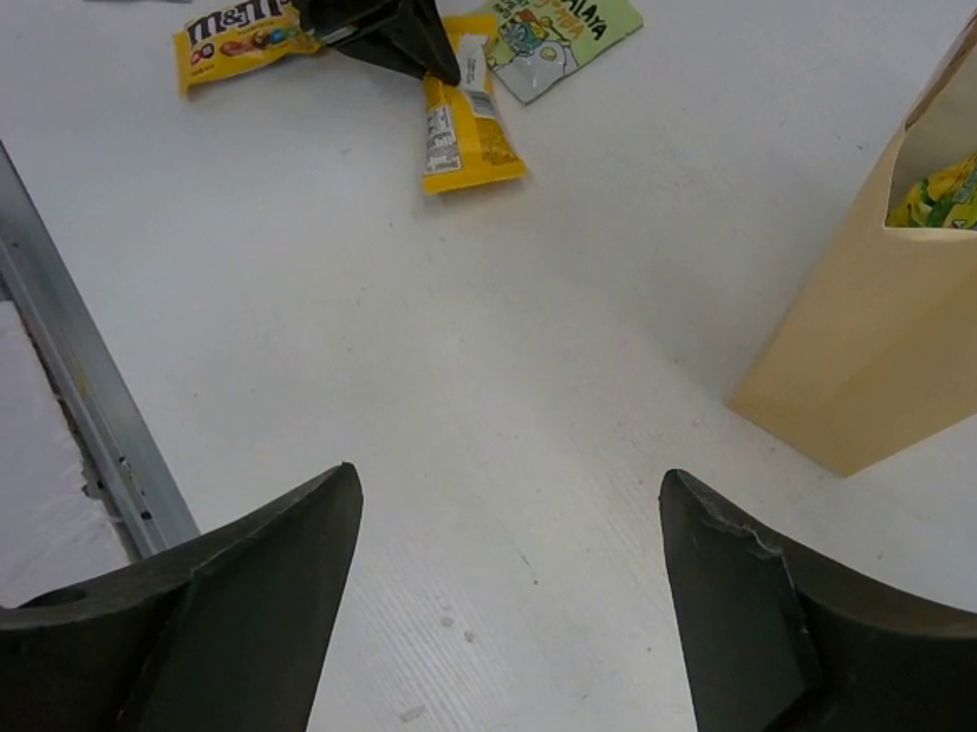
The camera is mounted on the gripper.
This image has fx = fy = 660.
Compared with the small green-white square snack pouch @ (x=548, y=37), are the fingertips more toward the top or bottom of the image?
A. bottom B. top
A
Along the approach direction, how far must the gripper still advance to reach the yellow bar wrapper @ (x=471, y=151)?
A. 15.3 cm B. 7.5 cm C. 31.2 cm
C
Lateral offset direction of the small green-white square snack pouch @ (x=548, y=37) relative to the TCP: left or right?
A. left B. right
B
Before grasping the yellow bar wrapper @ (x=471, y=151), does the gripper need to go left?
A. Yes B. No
A
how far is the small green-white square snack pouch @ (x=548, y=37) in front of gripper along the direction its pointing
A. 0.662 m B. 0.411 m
B
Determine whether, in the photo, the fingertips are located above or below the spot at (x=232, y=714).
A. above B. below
A
